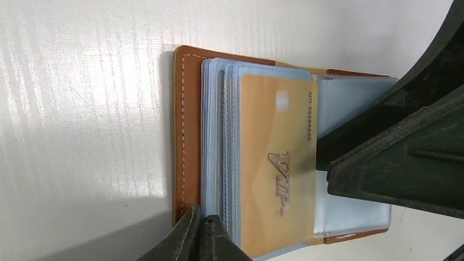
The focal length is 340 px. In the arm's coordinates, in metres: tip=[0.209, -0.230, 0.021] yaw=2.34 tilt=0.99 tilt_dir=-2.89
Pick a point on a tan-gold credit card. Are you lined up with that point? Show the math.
Tan-gold credit card: at (278, 120)
Spot straight below the gripper: (201, 223)
Error right in the picture ~ 0.040 m
Error up in the picture ~ 0.047 m
Picture right, in the arm's axes = (cos(yaw), sin(yaw)) = (cos(2.34), sin(2.34)) = (-0.696, 0.718)
Picture up, in the arm's axes = (-sin(yaw), cos(yaw)) = (-0.718, -0.696)
Move = error right * picture right + error up * picture up = 0.040 * (-0.696, 0.718) + 0.047 * (-0.718, -0.696) = (-0.062, -0.004) m
Goal = tip + move = (0.209, -0.230) + (-0.062, -0.004) = (0.147, -0.234) m
Distance to move = sqrt((-0.062)**2 + (-0.004)**2) = 0.062 m
Lined up (within 0.02 m)? 0.062 >= 0.02, so no
